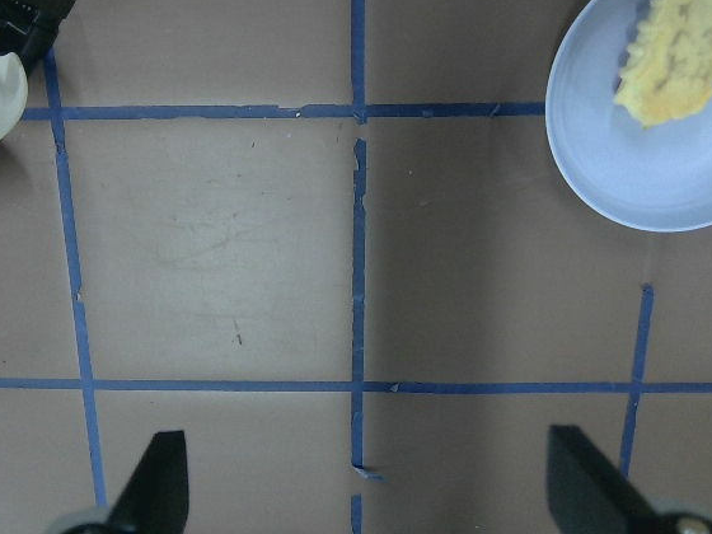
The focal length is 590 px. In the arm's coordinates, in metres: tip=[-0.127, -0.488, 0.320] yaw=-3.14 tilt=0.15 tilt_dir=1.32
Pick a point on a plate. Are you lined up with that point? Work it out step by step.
Plate: pixel (650, 178)
Spot straight below the gripper: (346, 199)
Gap right in the image ≈ 0.239 m
Gap up in the image ≈ 0.019 m
Image right, in the arm's axes = (cos(yaw), sin(yaw)) = (cos(-3.14), sin(-3.14)) = (-1.000, -0.002)
Image up, in the arm's axes = (-sin(yaw), cos(yaw)) = (0.002, -1.000)
Move = gap right × image right + gap up × image up = 0.239 × (-1.000, -0.002) + 0.019 × (0.002, -1.000) = (-0.239, -0.019) m
Goal = tip + move = (-0.127, -0.488) + (-0.239, -0.019) = (-0.366, -0.507) m
Distance to move = √((-0.239)² + (-0.019)²) = 0.240 m
Lined up (within 0.02 m)? 0.240 ≥ 0.02, so no
